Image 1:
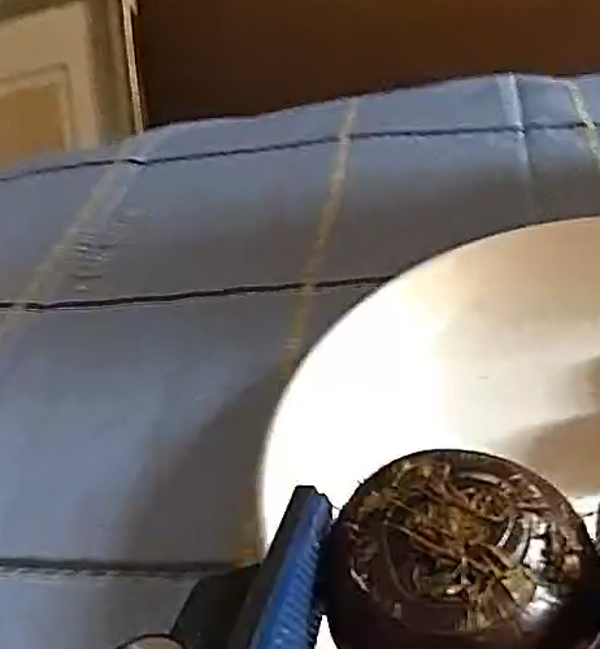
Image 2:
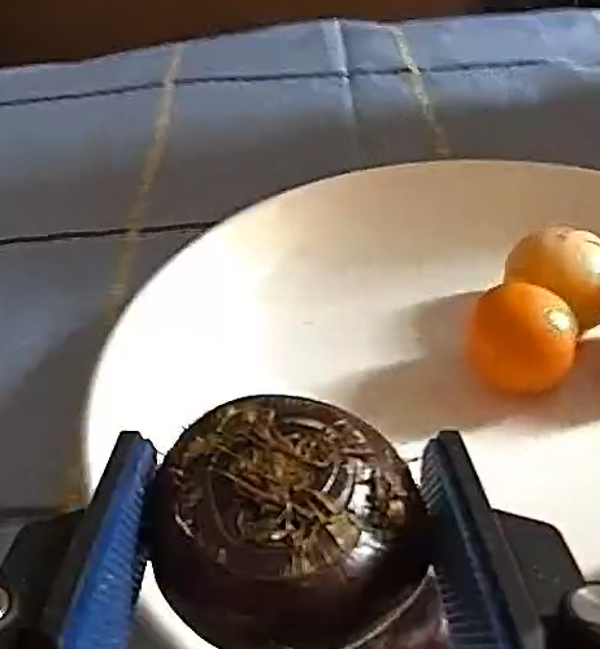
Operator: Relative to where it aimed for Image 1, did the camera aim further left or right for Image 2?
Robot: Right
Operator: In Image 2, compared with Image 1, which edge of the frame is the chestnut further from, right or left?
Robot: Right
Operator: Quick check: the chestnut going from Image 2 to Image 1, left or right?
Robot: Right
